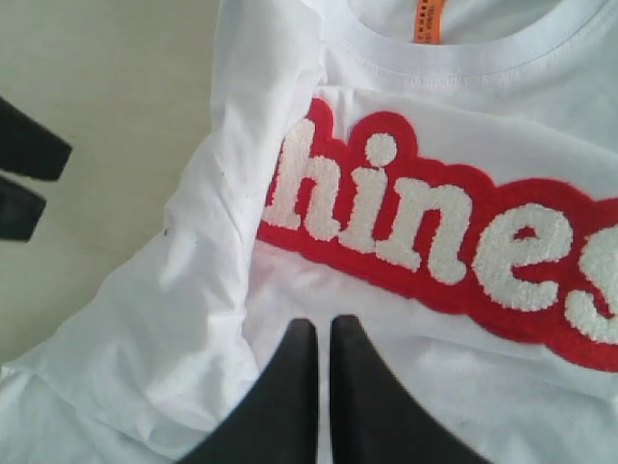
Pick the nearer of the point at (168, 88) and the point at (487, 389).
the point at (487, 389)
does the shirt at (494, 386) sit closer to the lens than the point at (56, 364) does
Reply YES or NO.
YES
What is the direct line distance between the point at (592, 139) and the lettering at (450, 225)?
7.7 centimetres
what depth is the lettering at (450, 225) at
24.5 centimetres
The point at (592, 139) is less than 50 centimetres from camera, true? Reply YES or NO.
YES
